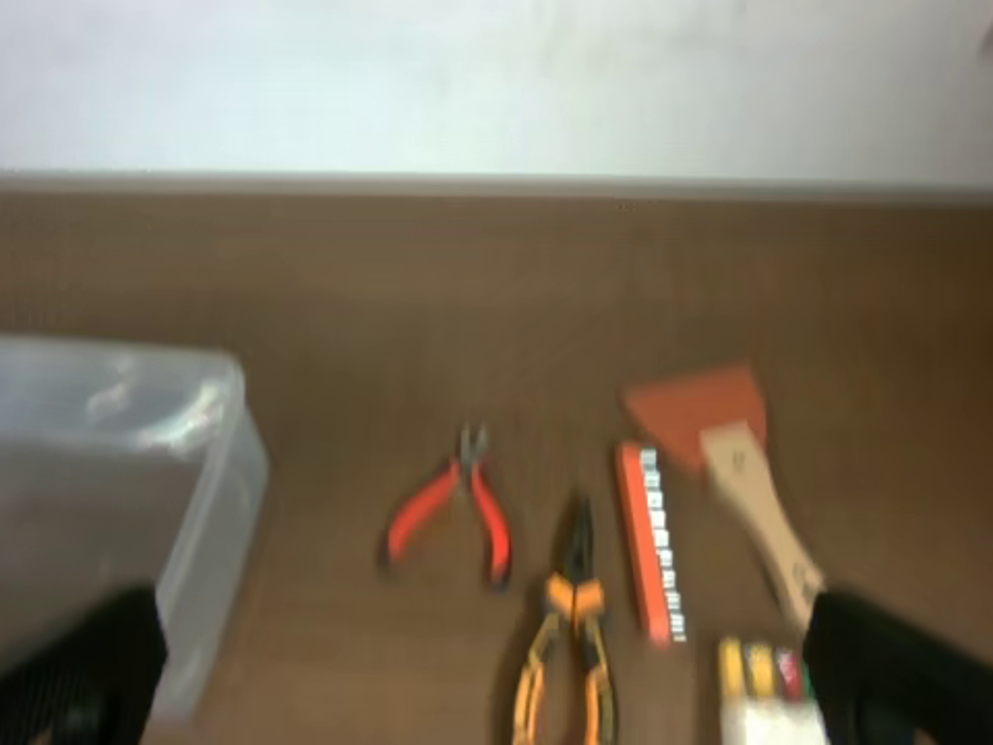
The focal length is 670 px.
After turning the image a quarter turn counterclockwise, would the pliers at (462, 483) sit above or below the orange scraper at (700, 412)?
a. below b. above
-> a
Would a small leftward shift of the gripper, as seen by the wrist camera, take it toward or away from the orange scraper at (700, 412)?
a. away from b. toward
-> a
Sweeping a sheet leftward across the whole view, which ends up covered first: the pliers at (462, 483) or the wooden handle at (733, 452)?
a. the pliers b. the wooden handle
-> b
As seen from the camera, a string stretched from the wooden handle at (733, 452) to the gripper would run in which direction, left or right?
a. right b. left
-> b
